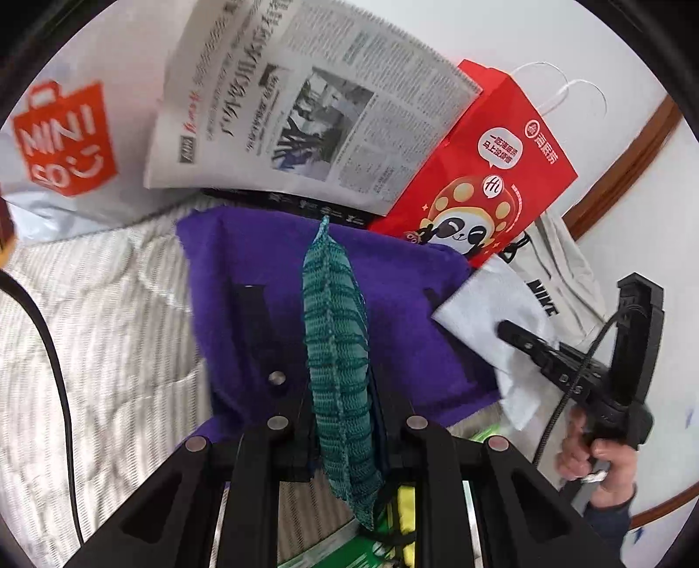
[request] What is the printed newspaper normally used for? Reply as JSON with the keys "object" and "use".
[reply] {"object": "newspaper", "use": "reading news and articles"}
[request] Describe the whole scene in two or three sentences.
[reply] A purple cloth lies on a pale quilted surface, with a green striped knitted piece held upright in front of it by a black gripper. Behind it are a newspaper, a red paper bag with a cartoon panda and a white bag with an orange-red logo. On the right, a person's hand holds a second black gripper near a white cloth or tissue.
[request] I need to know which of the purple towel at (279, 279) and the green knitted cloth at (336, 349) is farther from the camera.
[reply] purple towel
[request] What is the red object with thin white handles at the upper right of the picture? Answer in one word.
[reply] Bag
